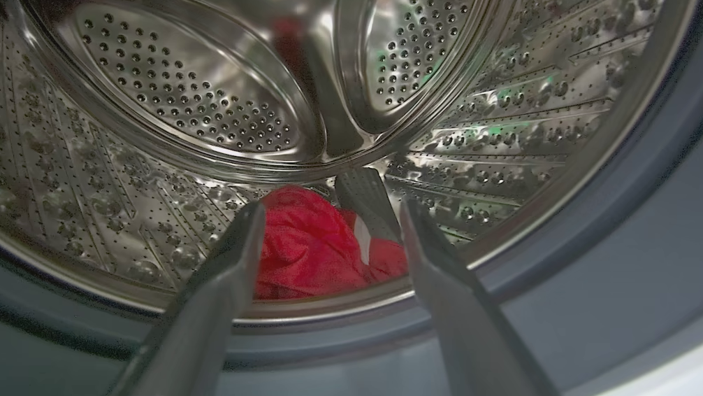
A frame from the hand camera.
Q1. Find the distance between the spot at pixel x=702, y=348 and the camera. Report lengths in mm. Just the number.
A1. 145

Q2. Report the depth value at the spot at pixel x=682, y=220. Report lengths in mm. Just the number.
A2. 159

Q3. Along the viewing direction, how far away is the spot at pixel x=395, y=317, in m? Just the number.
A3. 0.237

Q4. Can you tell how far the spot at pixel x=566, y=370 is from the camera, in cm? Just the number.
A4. 17.5

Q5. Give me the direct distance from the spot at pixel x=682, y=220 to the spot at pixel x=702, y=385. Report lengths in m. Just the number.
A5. 0.095

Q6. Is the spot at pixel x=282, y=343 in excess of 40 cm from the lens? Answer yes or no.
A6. no

